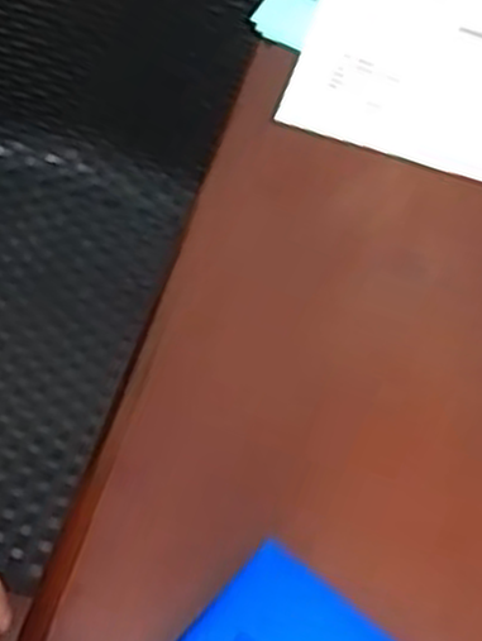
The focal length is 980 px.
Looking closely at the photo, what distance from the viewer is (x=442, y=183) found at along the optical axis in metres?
0.581

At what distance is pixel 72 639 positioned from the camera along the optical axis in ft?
1.443

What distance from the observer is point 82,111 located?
0.946 m

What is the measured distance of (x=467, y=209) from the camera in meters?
0.572

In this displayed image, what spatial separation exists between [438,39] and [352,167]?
11.1 centimetres

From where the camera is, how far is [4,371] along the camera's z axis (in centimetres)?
86.7

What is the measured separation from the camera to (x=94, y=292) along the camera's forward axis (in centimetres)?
91.7

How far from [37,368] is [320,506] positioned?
44.9 cm

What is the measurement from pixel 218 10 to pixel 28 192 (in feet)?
0.907

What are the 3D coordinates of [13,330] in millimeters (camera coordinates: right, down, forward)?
(-211, 10, 893)

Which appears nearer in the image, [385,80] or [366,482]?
[366,482]

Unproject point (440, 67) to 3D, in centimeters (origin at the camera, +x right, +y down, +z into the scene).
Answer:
(12.3, -15.7, 61.4)

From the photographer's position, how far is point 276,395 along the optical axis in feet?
1.666

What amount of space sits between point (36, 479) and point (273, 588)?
44.2 centimetres

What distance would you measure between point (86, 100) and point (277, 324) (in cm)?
49.8

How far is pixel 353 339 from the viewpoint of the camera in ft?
1.708

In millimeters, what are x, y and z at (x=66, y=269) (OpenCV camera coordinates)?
(-169, -49, 933)

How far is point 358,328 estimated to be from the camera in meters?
0.522

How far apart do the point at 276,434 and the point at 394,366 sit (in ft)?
0.238
